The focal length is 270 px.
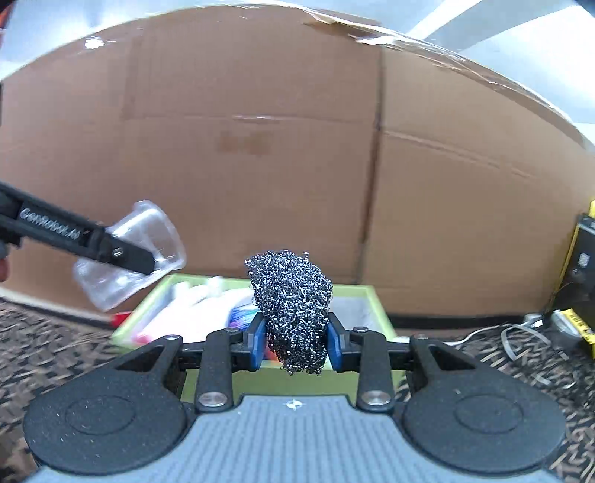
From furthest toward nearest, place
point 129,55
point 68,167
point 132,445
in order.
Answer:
point 68,167 > point 129,55 > point 132,445

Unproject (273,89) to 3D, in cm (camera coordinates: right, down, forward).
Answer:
(-2.4, -20.4, 30.7)

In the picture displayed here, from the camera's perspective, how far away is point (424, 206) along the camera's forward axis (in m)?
0.37

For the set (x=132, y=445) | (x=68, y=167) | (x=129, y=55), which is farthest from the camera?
(x=68, y=167)

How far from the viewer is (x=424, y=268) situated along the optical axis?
399 mm

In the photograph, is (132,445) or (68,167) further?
(68,167)

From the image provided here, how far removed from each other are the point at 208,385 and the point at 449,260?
434 mm

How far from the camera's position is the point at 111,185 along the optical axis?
0.33 metres

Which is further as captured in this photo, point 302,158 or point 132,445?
point 302,158

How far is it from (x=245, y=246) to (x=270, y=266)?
0.23 m

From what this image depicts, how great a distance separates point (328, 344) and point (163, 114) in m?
0.35

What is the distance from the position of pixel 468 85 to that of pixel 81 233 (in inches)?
19.41

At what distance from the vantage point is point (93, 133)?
30.0 centimetres

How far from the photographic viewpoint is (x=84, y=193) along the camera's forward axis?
327mm

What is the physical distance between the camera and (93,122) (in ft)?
0.97

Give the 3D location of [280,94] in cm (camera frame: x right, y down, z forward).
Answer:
(-1.5, -19.8, 31.0)

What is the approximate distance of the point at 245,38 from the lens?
279 millimetres

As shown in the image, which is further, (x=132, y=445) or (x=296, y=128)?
(x=296, y=128)

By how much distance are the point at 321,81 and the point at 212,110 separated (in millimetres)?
145

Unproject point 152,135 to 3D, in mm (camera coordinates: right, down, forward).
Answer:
(-187, -155, 312)

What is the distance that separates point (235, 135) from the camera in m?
0.32

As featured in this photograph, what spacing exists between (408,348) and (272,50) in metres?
0.36

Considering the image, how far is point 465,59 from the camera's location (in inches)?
11.52
